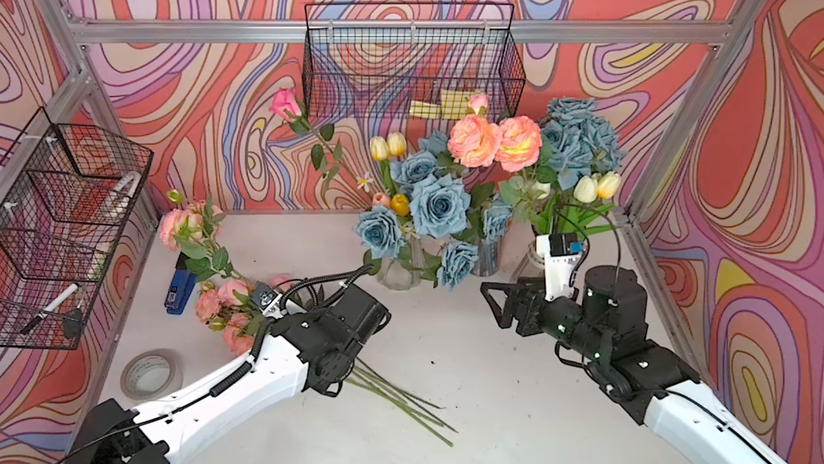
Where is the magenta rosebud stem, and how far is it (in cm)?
(286, 104), 83.6 cm
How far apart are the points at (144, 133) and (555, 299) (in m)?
0.903
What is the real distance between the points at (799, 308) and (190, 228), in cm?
100.8
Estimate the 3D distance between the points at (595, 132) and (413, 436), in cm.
59.8
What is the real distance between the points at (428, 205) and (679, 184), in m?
0.705
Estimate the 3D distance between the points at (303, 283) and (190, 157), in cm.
59.5
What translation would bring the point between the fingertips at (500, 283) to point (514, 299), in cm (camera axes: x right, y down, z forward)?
-0.6, 1.7, -9.8
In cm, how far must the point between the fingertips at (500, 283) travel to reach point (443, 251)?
10.3
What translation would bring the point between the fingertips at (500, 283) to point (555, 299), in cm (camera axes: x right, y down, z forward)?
5.1, 1.7, -9.6
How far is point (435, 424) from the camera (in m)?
0.896
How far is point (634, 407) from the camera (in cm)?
56.3
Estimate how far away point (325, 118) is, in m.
1.082
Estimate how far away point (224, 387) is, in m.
0.490
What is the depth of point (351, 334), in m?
0.634
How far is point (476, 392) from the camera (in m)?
0.936
